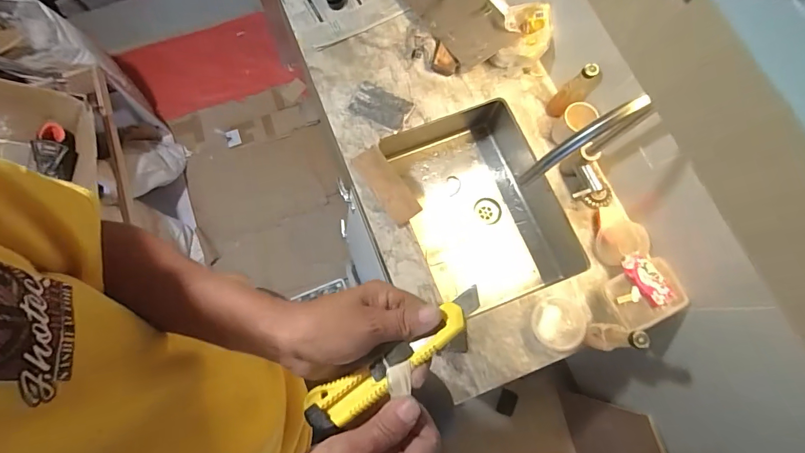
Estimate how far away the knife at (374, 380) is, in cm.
31.1
